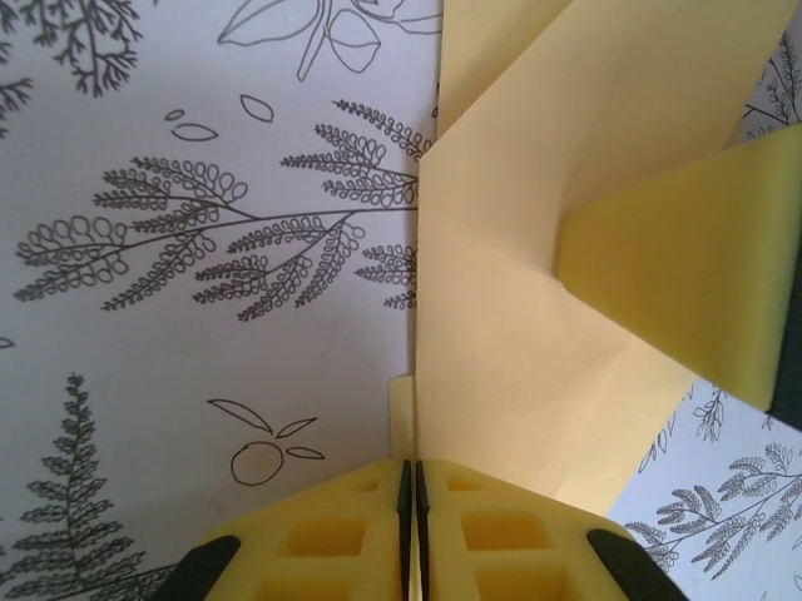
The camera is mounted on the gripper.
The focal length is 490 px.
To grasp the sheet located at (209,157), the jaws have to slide left.
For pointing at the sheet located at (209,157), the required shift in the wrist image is up.
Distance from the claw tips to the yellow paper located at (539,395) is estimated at 31mm.
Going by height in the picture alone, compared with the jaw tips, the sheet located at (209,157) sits higher.
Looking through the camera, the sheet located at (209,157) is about 74mm away.
